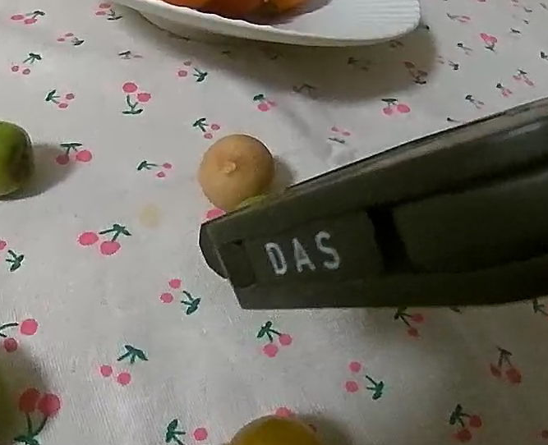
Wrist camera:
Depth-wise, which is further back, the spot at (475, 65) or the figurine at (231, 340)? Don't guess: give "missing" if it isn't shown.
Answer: missing
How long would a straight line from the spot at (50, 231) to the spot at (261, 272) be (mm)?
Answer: The distance is about 119 millimetres.
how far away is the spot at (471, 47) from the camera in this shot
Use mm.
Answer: Looks like 351 millimetres.
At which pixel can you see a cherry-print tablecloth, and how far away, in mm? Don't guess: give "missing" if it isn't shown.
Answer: (96, 272), 193 millimetres
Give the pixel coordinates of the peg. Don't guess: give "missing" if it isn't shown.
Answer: missing
